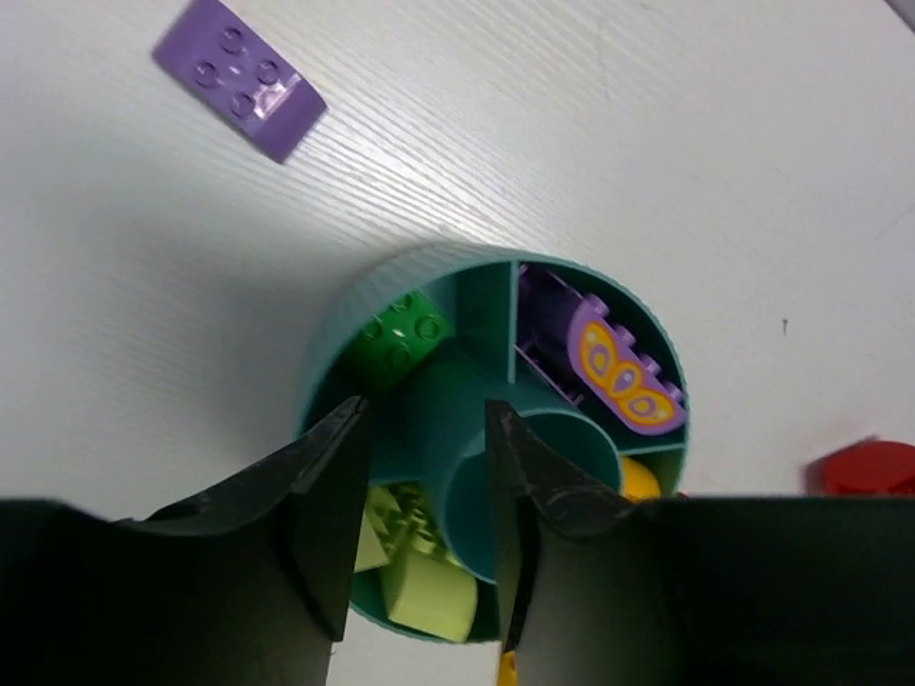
1. Determine whether the gripper is lined up with the round teal cup @ <431, 442> to a tolerance of 20 millimeters. Return JSON.
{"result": false}
2. Determine whether the gripper is lined up with the purple lego @ <210, 50> to a tolerance of 38 millimeters. Return JSON.
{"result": false}
3. Robot, how far forward along the tool axis is the round teal cup @ <431, 442> from your fingertips (mm)? Return JSON.
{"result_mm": 11}
4. how far do I still have to push forward to be even with the purple lego @ <210, 50>
Give it in mm. Return JSON.
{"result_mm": 136}
